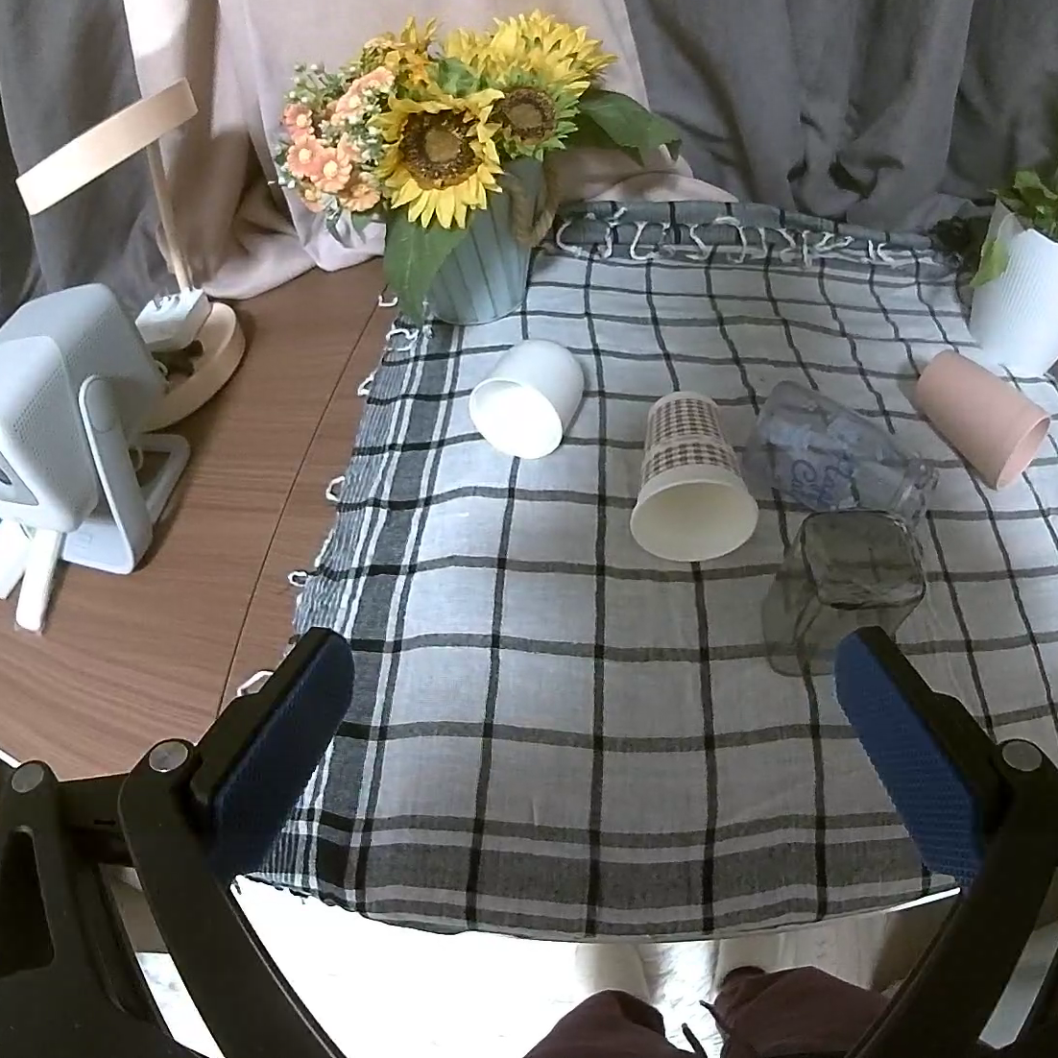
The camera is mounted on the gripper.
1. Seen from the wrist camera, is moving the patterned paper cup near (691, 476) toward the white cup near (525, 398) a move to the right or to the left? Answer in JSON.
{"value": "left"}
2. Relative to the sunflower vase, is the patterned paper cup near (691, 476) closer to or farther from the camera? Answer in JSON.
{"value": "closer"}
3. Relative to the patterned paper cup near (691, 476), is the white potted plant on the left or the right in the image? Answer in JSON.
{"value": "right"}
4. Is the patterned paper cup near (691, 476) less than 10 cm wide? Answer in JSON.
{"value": true}
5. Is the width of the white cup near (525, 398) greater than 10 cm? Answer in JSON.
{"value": false}
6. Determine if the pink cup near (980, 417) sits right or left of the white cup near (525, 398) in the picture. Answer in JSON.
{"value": "right"}
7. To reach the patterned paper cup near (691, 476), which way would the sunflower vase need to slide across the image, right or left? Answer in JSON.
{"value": "right"}
